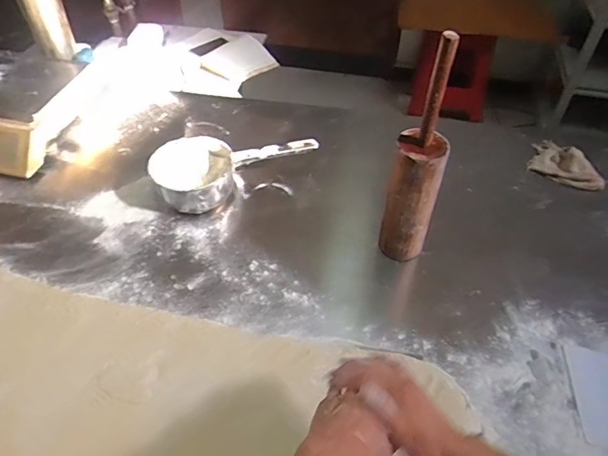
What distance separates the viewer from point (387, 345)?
2.500 feet

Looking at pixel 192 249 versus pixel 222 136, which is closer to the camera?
pixel 192 249

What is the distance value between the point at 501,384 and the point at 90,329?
665 mm

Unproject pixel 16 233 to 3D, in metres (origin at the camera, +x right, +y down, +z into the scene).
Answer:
(-0.570, 0.012, 0.926)

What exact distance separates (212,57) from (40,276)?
125.4 cm

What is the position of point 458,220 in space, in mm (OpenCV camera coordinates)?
(327, -15, 990)

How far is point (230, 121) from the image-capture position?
124.0 centimetres

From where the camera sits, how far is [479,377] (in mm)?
731

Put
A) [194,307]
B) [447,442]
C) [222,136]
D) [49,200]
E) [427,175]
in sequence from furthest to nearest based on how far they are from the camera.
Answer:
[222,136] → [49,200] → [194,307] → [427,175] → [447,442]

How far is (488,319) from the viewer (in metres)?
0.805

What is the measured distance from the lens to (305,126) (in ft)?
3.997

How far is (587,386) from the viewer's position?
730mm

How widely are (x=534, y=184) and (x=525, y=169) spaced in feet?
0.165

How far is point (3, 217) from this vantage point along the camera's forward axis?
95.7 centimetres

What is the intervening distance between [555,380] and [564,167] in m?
0.573

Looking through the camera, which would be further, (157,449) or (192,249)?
(192,249)

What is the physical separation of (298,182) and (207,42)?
121.5 cm

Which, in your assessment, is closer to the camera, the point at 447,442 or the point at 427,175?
the point at 447,442

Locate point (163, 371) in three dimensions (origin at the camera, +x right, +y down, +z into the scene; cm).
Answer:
(-21.4, 21.8, 71.0)

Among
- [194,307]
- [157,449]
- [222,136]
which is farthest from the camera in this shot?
[222,136]

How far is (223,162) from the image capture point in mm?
1004

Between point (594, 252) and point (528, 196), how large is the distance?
0.598 feet

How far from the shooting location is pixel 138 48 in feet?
5.891
